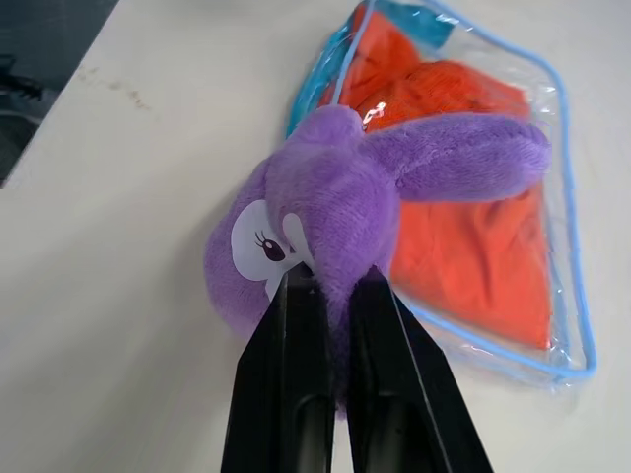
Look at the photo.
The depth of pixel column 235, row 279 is 12.5 cm.
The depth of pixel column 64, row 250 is 16.8 cm.
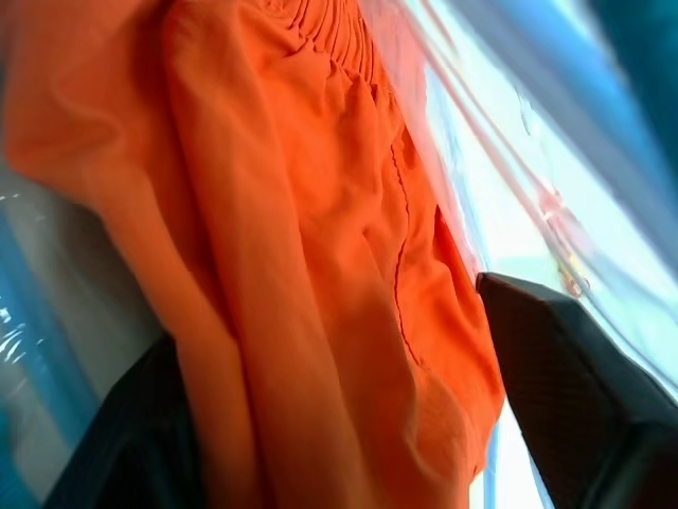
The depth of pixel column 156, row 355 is 6.5 cm.
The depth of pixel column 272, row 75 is 11.4 cm.
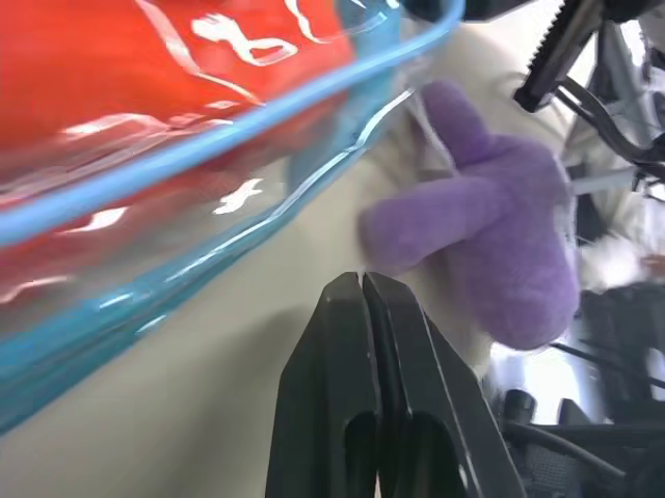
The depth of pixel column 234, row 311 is 9.7 cm.
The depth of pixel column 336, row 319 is 7.2 cm.
